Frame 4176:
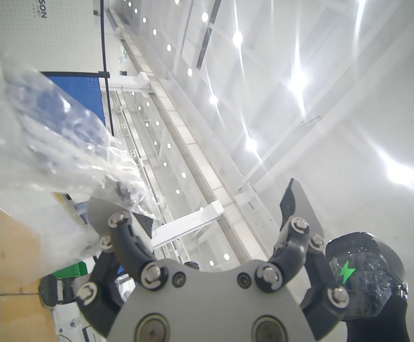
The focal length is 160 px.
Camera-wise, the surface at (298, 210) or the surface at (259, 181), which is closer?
The surface at (298, 210).
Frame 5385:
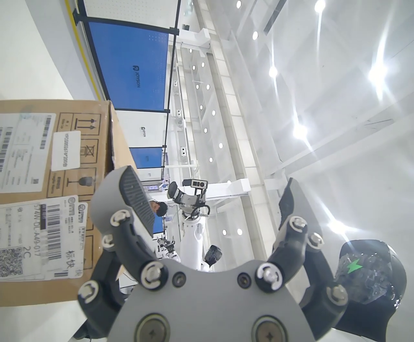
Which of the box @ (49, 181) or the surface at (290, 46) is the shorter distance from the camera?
The box @ (49, 181).
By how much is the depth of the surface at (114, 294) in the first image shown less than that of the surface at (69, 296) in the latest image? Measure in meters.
0.07 m.
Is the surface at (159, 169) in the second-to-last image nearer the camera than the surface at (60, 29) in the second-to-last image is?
No.
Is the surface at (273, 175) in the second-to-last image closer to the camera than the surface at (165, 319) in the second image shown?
No.
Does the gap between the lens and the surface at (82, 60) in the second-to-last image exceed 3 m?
No.
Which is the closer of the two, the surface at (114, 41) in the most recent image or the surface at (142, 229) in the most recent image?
The surface at (142, 229) in the most recent image.
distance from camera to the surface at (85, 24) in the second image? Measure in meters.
1.56 m.
